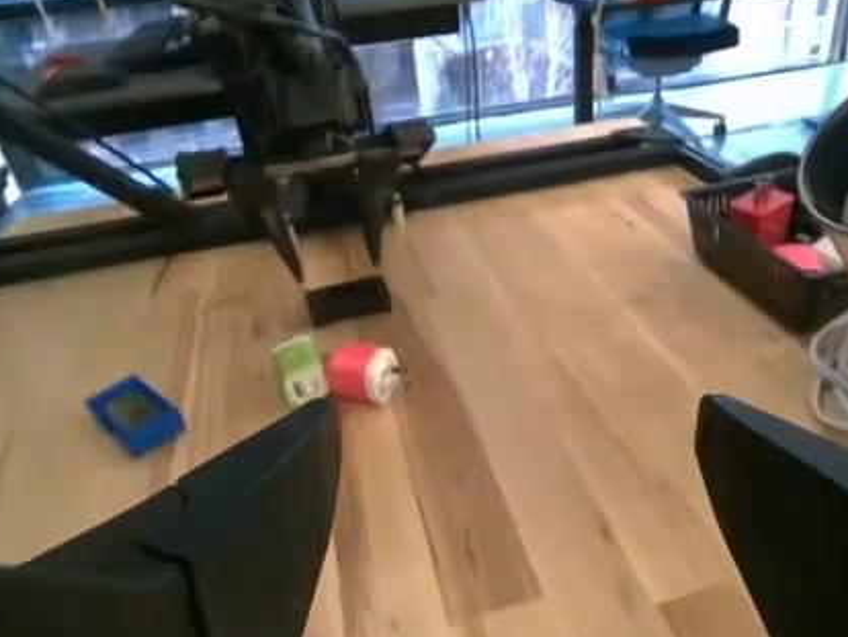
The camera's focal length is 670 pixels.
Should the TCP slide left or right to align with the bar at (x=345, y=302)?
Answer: Left.
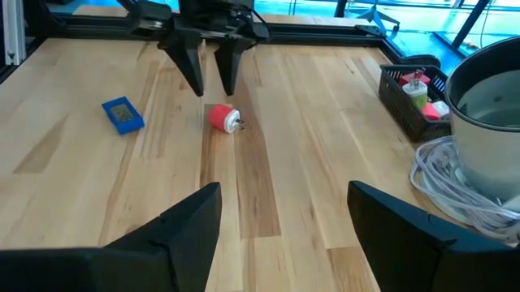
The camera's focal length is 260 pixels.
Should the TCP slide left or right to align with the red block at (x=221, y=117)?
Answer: Left.
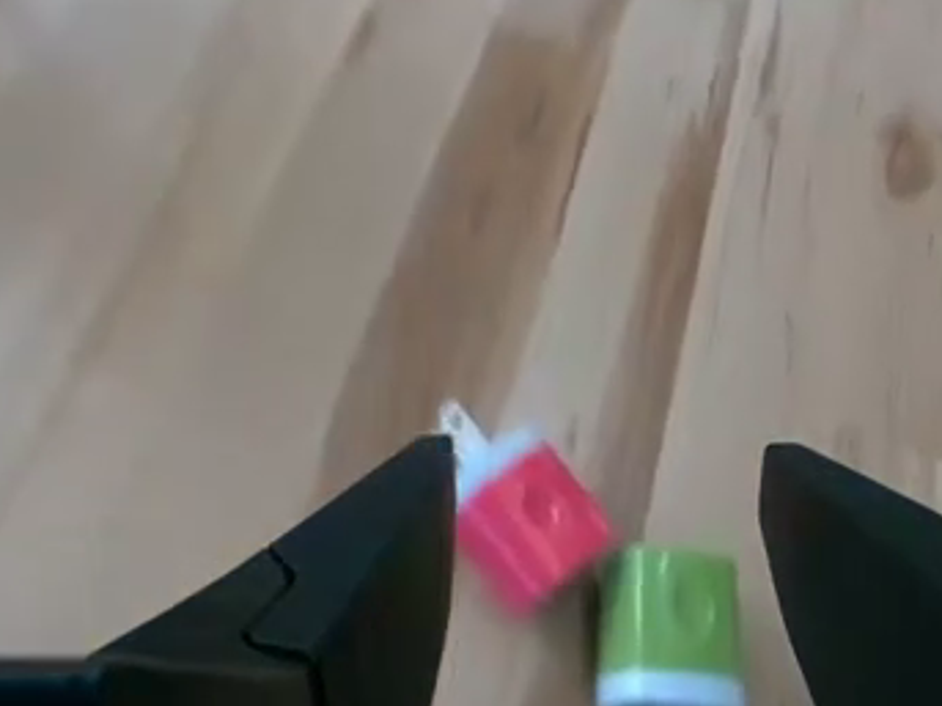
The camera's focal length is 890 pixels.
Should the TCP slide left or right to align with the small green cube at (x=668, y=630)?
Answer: Right.
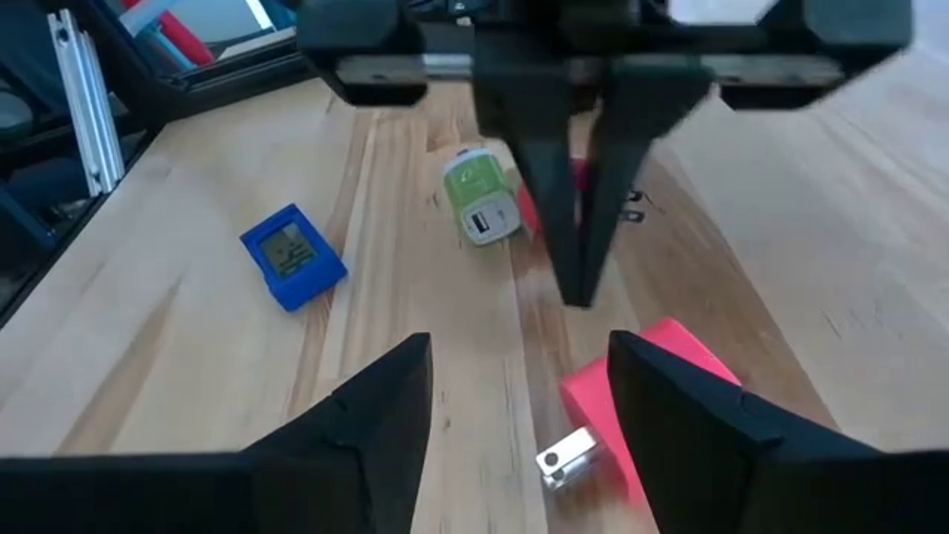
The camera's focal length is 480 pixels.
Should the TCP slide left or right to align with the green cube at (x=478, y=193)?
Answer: Left.
